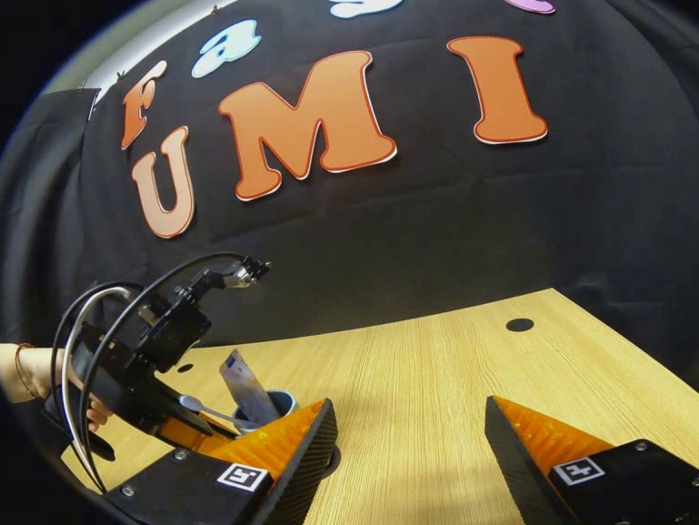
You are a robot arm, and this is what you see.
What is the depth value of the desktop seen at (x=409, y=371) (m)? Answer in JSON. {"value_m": 0.40}
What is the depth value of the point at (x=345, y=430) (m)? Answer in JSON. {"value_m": 0.30}
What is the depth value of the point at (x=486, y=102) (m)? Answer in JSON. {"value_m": 0.42}
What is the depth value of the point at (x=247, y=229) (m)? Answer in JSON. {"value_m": 0.63}
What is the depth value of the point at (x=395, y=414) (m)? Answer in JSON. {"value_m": 0.31}
